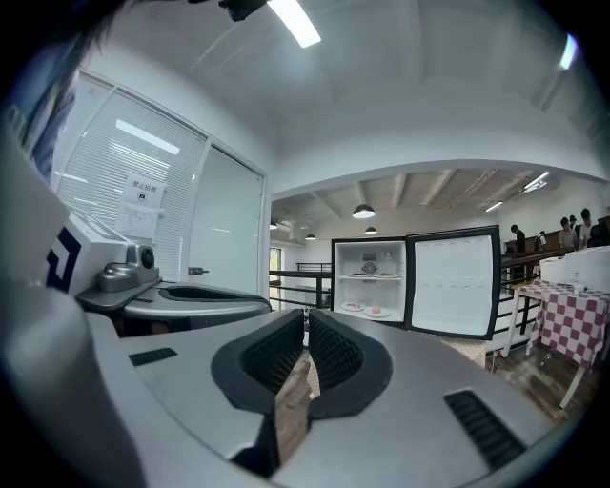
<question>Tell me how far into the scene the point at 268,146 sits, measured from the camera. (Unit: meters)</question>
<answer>around 2.035m</answer>
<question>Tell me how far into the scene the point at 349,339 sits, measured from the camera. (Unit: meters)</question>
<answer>around 0.067m</answer>
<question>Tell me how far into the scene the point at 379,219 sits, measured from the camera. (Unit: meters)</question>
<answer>around 4.648m</answer>
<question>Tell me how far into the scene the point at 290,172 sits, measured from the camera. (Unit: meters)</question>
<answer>around 2.074m</answer>
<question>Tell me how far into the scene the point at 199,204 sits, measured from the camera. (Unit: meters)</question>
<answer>around 1.222m</answer>
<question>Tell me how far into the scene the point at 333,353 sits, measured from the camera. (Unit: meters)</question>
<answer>around 0.076m</answer>
